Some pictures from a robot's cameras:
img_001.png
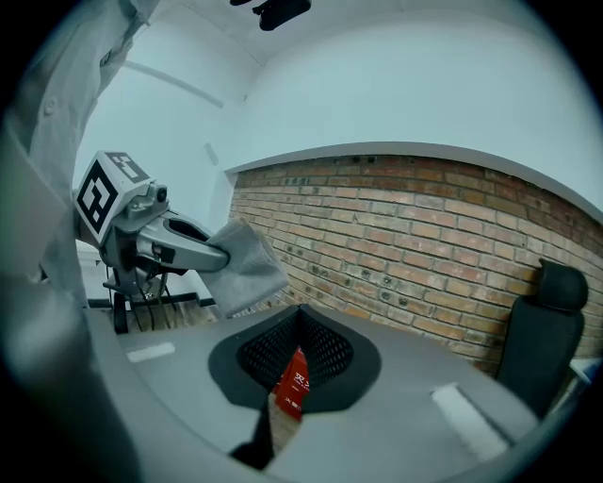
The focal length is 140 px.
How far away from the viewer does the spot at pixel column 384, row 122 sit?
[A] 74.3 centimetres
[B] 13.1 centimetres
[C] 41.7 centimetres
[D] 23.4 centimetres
C
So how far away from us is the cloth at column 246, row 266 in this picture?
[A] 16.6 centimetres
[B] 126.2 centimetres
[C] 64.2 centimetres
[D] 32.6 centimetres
A
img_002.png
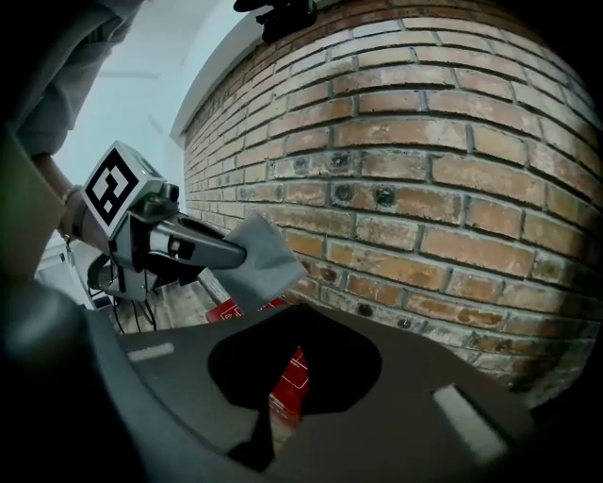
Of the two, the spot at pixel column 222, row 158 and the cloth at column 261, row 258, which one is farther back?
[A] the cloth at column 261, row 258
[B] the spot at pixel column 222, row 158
B
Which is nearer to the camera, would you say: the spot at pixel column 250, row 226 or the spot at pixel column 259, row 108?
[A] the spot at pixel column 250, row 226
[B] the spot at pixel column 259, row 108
A
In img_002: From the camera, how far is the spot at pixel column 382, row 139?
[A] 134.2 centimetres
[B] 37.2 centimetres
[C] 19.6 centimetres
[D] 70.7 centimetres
C
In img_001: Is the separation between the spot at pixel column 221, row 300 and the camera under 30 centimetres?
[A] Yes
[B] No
A
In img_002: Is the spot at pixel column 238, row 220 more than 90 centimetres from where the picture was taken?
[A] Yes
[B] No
B
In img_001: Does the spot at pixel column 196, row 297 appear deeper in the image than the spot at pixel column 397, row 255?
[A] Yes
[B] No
A
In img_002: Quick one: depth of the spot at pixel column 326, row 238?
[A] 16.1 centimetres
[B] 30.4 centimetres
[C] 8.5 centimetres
B
